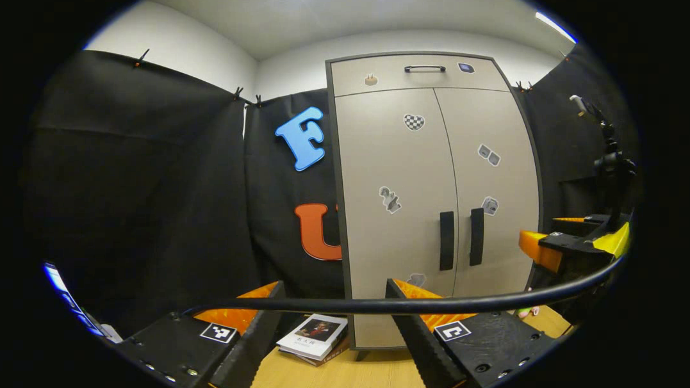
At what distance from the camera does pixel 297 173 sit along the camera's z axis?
0.945m

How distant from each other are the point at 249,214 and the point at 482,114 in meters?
1.020

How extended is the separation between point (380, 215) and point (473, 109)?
1.231ft

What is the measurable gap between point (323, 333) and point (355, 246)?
476mm

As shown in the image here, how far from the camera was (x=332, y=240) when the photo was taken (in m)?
0.902

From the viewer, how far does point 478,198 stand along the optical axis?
38.8 centimetres

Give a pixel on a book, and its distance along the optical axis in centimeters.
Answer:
[313, 335], 55.8 centimeters

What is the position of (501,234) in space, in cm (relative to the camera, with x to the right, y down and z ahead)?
(37.6, 11.0, 37.8)

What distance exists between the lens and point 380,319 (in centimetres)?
42.6

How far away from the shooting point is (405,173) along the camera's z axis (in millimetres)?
414

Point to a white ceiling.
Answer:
[341,6]

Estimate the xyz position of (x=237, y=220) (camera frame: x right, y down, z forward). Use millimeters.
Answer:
(-471, 133, 806)

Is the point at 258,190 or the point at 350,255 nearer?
the point at 350,255

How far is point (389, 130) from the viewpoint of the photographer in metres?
0.421

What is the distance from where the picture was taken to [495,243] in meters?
0.381

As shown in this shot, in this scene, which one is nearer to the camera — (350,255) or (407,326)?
(407,326)

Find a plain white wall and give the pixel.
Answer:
(187, 44)

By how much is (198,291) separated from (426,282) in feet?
2.524

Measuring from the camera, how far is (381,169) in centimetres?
42.2

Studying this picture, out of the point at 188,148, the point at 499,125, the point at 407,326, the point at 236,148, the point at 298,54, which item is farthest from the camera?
the point at 298,54
